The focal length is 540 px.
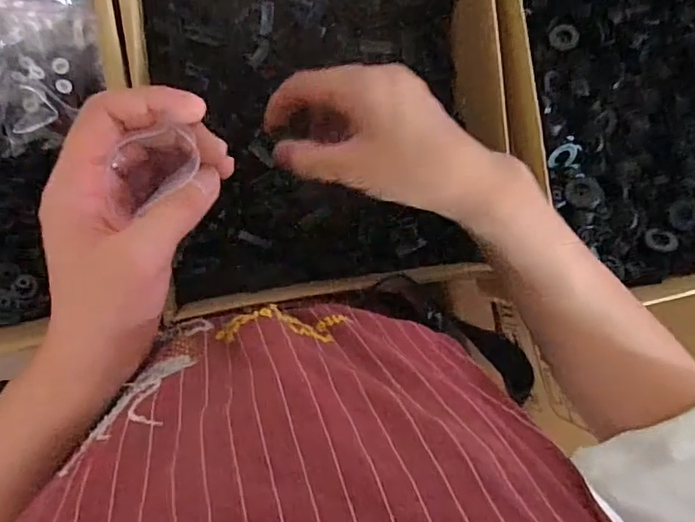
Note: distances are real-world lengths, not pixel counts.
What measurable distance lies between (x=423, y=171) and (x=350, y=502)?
186 millimetres

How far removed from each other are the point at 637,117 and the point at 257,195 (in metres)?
0.324

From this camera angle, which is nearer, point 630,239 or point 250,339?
point 250,339

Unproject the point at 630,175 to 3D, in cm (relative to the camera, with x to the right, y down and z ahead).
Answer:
(22.7, -7.1, 46.2)

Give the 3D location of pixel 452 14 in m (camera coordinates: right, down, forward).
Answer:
(0.080, -0.192, 0.421)

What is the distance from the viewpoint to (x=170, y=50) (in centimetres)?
37.7

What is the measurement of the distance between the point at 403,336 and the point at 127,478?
0.150 m

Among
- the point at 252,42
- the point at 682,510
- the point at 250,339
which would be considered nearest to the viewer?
the point at 250,339

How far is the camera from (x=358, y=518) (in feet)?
0.581

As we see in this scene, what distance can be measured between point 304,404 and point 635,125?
1.327 feet

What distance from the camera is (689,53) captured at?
460mm

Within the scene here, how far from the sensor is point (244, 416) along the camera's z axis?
206mm

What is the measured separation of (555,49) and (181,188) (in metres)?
0.360

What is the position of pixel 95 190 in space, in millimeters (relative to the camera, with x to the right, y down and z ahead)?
(-114, -32, 231)

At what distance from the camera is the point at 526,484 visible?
0.194m

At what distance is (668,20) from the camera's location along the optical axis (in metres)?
0.460

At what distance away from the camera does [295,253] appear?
0.397 meters

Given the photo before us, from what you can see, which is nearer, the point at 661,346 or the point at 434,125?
the point at 434,125

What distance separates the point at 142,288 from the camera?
0.760 ft

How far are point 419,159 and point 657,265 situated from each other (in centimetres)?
25.7

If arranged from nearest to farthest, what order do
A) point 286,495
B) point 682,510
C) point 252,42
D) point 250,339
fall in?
1. point 286,495
2. point 250,339
3. point 682,510
4. point 252,42

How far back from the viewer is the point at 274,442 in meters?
0.196

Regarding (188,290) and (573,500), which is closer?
(573,500)
